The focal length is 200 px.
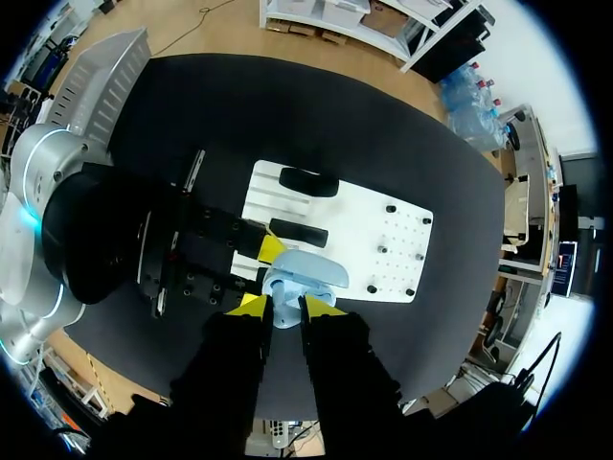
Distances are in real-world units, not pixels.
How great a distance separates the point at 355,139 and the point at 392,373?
1.484 feet

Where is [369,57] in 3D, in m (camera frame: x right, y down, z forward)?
(0.560, -1.236, 1.055)

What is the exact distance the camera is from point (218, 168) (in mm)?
246

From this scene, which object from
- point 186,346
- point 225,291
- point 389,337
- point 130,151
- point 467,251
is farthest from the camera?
point 467,251

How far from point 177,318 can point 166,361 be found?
11.0 cm

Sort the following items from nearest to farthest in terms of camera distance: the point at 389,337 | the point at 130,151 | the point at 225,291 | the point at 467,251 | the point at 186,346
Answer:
the point at 225,291 < the point at 130,151 < the point at 186,346 < the point at 389,337 < the point at 467,251

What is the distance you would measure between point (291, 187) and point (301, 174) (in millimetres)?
18

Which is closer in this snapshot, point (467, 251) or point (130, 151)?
point (130, 151)

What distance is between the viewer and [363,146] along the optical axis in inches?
10.74

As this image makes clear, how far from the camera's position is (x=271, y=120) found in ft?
0.831

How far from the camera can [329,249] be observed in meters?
0.262

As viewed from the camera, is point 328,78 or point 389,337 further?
point 389,337

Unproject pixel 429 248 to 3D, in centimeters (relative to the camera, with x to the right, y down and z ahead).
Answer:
(23.7, 4.4, 29.6)

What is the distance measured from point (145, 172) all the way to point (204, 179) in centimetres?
10.1

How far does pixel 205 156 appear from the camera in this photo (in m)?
0.243

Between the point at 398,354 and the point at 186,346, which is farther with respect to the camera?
the point at 398,354

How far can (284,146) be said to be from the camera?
0.257 meters

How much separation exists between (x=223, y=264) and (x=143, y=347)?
23.8 cm

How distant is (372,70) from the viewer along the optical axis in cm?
106.1

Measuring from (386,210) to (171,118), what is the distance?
1.133 feet

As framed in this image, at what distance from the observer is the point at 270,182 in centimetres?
24.9

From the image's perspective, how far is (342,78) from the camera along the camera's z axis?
0.872ft

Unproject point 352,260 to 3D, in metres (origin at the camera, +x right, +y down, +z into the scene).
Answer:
(0.081, 0.050, 0.267)
